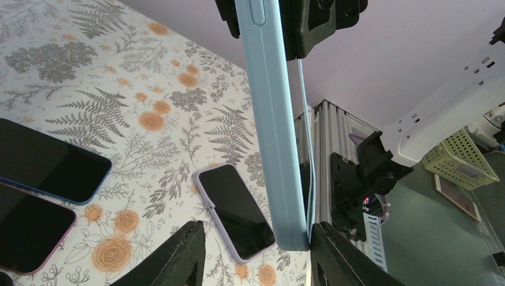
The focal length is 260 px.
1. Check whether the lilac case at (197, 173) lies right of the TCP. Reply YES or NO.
NO
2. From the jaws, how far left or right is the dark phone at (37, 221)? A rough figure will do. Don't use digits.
Left: twenty-four centimetres
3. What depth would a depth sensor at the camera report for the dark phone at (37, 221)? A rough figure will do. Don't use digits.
Twenty-seven centimetres
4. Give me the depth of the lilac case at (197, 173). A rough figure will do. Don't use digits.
Forty-one centimetres
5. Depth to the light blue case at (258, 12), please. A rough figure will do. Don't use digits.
Seven centimetres
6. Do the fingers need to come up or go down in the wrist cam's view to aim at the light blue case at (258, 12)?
Up
